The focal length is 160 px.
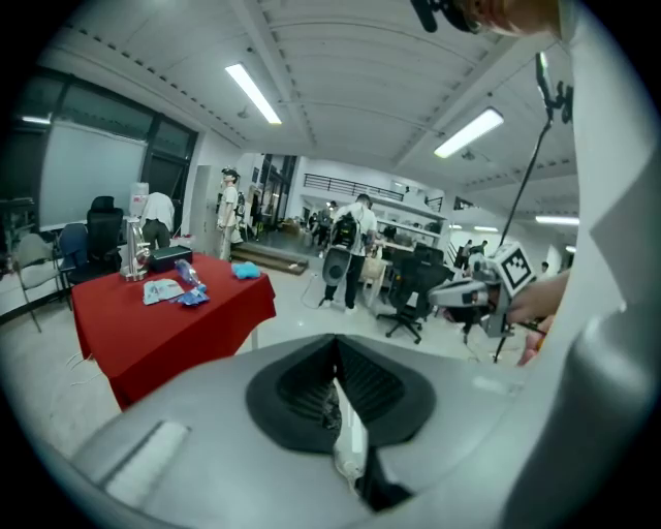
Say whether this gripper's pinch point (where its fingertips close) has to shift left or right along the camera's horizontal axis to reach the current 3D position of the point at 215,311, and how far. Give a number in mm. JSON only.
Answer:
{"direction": "left", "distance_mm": 410}

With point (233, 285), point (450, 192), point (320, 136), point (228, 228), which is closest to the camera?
point (233, 285)

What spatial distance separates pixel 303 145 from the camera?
3180 mm

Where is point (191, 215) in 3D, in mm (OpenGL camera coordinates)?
(-2744, 862, -2408)

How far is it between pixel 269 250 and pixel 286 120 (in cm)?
281.6

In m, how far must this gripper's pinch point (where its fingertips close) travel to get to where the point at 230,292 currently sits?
0.64

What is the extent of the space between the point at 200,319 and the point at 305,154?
3904 millimetres

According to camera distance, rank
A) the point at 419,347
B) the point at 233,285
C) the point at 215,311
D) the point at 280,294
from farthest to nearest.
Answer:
1. the point at 280,294
2. the point at 419,347
3. the point at 233,285
4. the point at 215,311

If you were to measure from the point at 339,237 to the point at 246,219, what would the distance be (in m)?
3.01

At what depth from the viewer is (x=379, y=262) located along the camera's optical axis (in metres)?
2.22

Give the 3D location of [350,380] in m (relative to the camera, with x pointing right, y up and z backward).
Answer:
(0.012, -0.077, -0.083)

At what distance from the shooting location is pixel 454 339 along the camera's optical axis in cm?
174.2

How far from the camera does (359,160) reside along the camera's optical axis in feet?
10.47

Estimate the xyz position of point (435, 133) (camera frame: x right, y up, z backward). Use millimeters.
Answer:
(1452, 1744, -1566)

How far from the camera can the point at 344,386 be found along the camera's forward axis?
8.7cm

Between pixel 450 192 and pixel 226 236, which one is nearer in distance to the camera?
pixel 226 236

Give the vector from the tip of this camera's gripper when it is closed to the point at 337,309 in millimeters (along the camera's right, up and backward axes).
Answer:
(82, -658, -2021)

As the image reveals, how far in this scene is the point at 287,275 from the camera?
297.7 centimetres

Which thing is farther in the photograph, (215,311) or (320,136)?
(320,136)

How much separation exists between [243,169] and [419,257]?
4.59 meters

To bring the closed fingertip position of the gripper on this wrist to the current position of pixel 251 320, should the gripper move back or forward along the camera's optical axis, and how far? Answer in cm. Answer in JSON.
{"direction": "forward", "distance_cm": 59.6}

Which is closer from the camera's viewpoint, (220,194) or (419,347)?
(419,347)

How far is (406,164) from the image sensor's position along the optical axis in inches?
123.14

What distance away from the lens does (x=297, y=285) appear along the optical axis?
262.8 centimetres

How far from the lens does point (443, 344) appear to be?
1.63 meters

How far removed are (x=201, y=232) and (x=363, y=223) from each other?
114.88 inches

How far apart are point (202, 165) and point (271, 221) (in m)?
2.80
